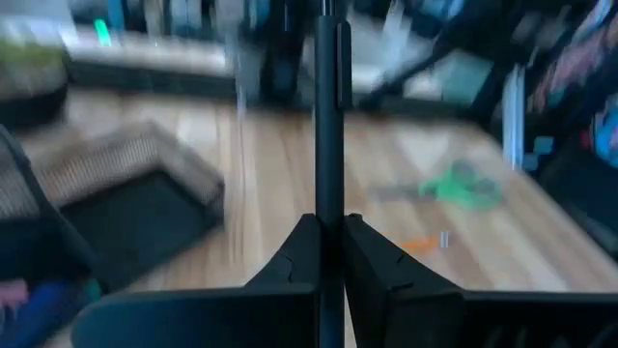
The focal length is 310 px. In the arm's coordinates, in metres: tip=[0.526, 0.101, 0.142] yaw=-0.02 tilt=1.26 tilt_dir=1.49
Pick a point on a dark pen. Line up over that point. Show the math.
Dark pen: pixel (328, 127)
Going straight down, the gripper lands at: (340, 231)
Error right in the image ~ -0.011 m
Error up in the image ~ 0.011 m
Image right, in the arm's axes = (cos(yaw), sin(yaw)) = (cos(-0.02), sin(-0.02)) = (1.000, -0.020)
Image up, in the arm's axes = (-sin(yaw), cos(yaw)) = (0.020, 1.000)
Move = error right * image right + error up * image up = -0.011 * (1.000, -0.020) + 0.011 * (0.020, 1.000) = (-0.011, 0.011) m
Target = tip + move = (0.526, 0.101) + (-0.011, 0.011) = (0.515, 0.112) m
Distance to move = sqrt((-0.011)**2 + 0.011**2) = 0.016 m
Lined up to begin with (within 0.02 m)? 0.016 < 0.02, so yes
